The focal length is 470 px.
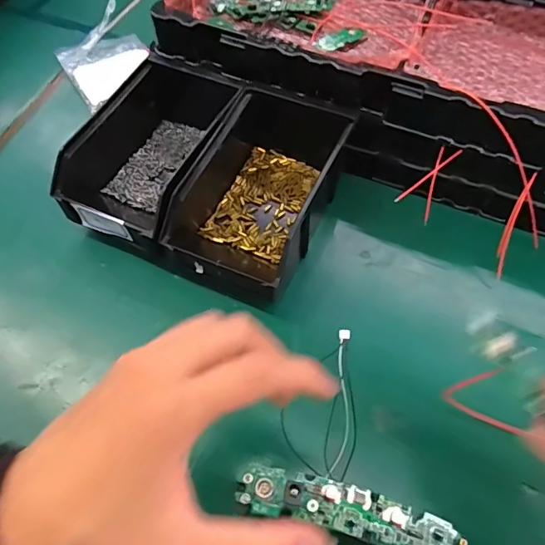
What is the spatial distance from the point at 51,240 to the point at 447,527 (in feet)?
1.27

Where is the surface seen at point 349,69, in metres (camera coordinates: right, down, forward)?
(0.063, -0.167, 0.384)

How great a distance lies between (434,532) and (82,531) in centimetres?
16.9

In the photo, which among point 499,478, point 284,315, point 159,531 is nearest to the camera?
point 159,531

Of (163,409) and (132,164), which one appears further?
(132,164)

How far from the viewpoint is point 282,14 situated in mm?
454

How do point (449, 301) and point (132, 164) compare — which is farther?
point (132, 164)

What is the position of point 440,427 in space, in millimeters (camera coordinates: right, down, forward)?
(122, 113, 339)

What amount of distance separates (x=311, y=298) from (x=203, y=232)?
0.372 ft

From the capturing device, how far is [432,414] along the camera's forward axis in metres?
0.34

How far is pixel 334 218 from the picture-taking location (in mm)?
439

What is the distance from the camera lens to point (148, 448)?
0.610ft

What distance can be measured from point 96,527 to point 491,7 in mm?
519

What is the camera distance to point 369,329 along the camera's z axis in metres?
0.37

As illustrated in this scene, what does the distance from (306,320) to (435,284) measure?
0.389ft

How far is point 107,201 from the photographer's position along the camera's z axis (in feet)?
1.44

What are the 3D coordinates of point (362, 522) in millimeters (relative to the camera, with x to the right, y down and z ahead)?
(46, 128, 239)

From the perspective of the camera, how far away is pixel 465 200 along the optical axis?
439mm

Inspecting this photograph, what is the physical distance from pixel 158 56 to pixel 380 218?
0.26 m

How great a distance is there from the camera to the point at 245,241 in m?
0.42

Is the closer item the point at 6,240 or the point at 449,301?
the point at 449,301

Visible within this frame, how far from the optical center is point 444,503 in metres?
0.32

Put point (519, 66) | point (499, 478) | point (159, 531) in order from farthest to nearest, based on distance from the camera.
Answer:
point (519, 66) → point (499, 478) → point (159, 531)
